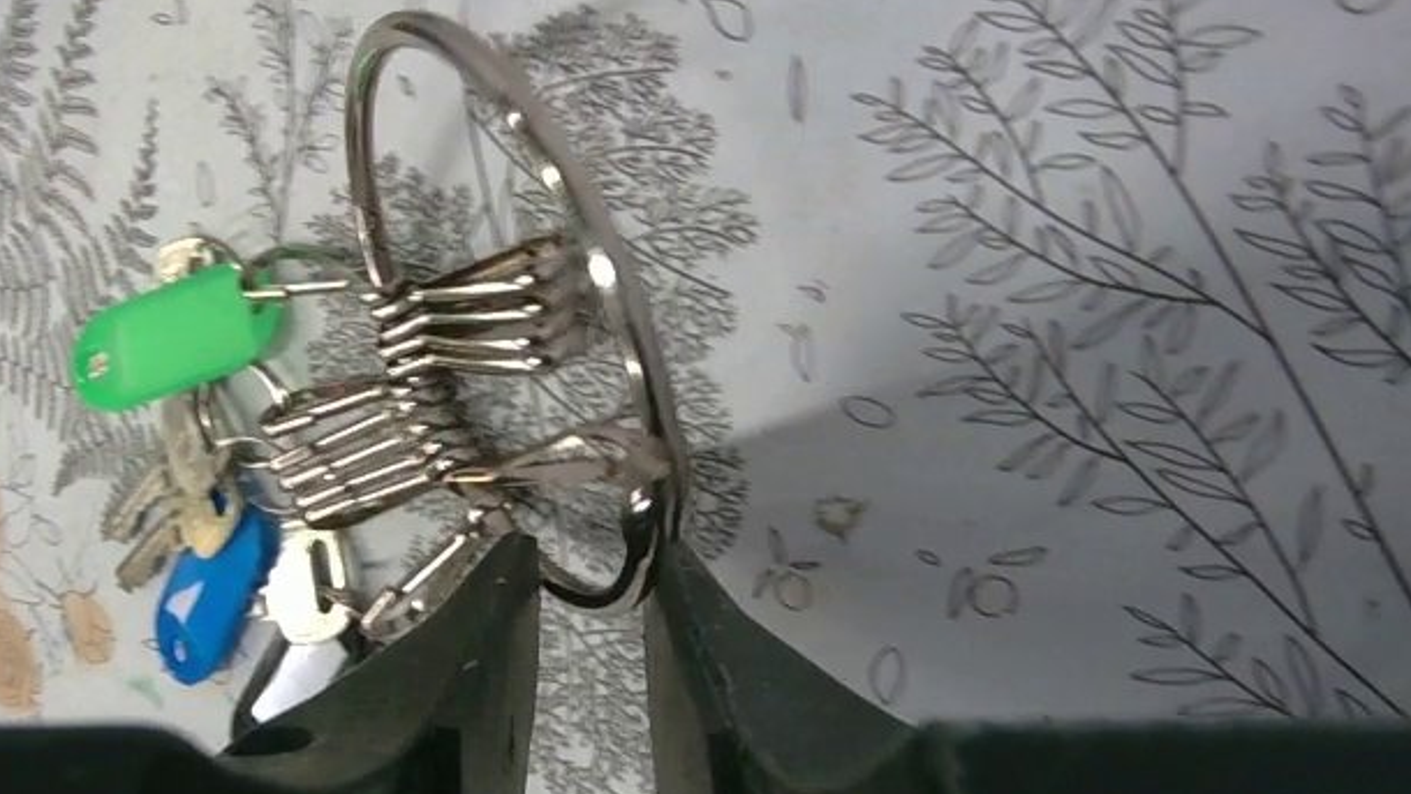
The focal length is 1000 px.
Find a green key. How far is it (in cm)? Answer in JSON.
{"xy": [186, 332], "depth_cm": 19.2}
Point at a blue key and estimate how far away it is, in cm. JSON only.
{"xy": [213, 582], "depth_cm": 20.6}
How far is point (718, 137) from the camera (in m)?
0.15
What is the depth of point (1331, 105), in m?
0.11
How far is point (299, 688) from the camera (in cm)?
20.1
